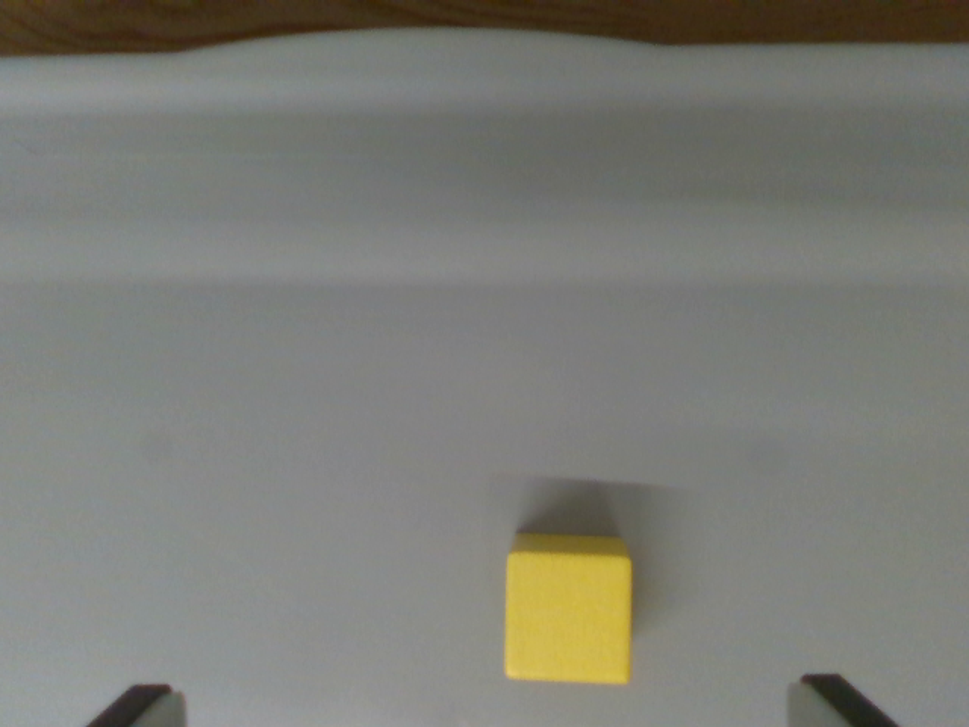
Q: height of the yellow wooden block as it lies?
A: It's 4 cm tall.
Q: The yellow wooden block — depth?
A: Close to 33 cm.
